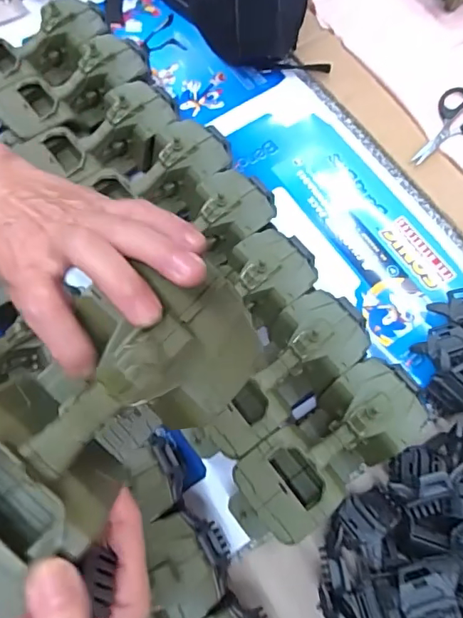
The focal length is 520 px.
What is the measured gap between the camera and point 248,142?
630 mm

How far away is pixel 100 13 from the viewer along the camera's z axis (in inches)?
24.27

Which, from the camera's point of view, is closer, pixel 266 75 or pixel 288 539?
pixel 288 539

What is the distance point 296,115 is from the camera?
64.3 cm

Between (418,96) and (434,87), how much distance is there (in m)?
0.025

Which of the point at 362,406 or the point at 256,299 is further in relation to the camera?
the point at 256,299

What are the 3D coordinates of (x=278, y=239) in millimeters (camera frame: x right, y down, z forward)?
(47, -68, 513)

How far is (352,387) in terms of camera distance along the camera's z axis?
0.456 meters

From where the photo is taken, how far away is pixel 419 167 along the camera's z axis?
611 millimetres

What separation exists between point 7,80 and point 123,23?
0.203 metres

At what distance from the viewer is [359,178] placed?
24.20 inches

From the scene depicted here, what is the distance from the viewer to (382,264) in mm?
575

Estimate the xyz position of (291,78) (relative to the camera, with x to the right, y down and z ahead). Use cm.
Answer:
(7.6, -29.4, 66.0)

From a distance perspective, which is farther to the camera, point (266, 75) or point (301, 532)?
point (266, 75)

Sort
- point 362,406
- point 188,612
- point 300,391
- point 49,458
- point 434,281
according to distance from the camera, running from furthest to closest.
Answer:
1. point 434,281
2. point 300,391
3. point 362,406
4. point 188,612
5. point 49,458

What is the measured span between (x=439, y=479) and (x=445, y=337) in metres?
0.141

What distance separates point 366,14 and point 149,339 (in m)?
0.662

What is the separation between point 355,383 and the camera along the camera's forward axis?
1.501ft

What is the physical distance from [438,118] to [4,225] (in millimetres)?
552

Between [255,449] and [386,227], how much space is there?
0.989 feet

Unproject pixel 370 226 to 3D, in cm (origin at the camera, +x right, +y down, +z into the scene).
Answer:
(15.8, -9.4, 59.0)

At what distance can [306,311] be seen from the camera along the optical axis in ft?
1.584

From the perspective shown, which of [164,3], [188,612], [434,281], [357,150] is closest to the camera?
[188,612]
